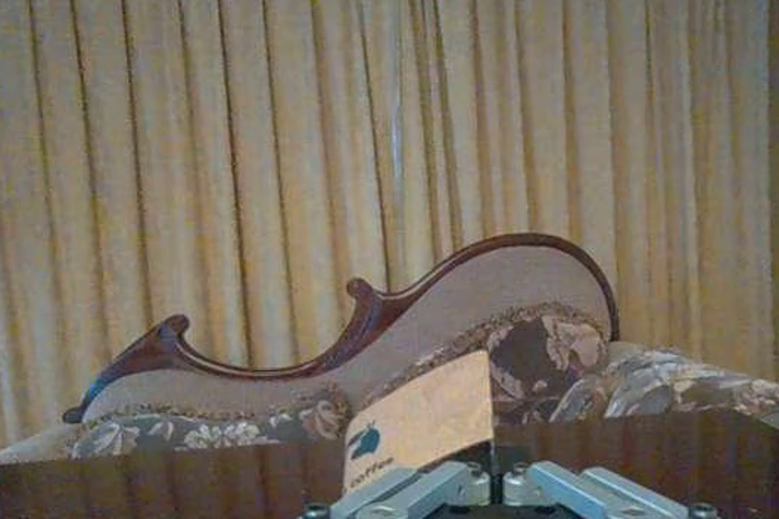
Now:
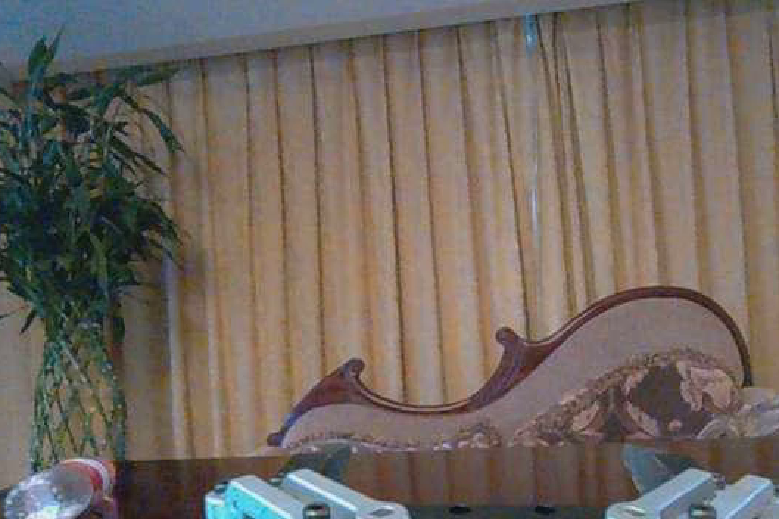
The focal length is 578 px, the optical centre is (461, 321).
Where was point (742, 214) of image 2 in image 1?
[613, 161]
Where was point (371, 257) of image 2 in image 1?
[204, 194]
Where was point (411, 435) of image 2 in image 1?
[244, 405]
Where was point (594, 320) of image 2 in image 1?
[457, 270]
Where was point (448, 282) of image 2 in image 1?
[297, 226]
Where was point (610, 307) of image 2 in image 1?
[475, 256]
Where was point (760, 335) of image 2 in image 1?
[627, 287]
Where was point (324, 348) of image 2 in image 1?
[148, 302]
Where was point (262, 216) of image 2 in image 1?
[59, 138]
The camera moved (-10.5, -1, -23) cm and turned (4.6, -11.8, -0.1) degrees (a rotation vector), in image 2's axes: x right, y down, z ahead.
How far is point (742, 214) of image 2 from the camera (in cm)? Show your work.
Same point in image 1: (613, 161)
Lens distortion: small
With the camera's turn undone = (613, 161) rotated by (-4.6, 11.8, 0.1) degrees = (745, 200)
Parallax in y = 200 - 214 = -14 px
Pixels from centre = 200 - 321 = -121 px
Depth = (focal length · move down - pixels from centre · move ahead) / parallax = (578 · (-1) - (-121) · (-23)) / (-14) = (-578 - 2783) / (-14) = -3361 / (-14) = 240.1 cm
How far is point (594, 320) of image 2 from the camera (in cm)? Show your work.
Same point in image 1: (457, 270)
Lens distortion: small
With the camera's turn undone = (457, 270) rotated by (-4.6, 11.8, 0.1) degrees = (577, 316)
Parallax in x = 577 - 594 = -17 px
Pixels from centre = 577 - 461 = 116 px
Depth = (focal length · move right - pixels from centre · move ahead) / parallax = (578 · (-10.5) - 116 · (-23)) / (-17) = (-6069 - (-2668)) / (-17) = -3401 / (-17) = 200.1 cm
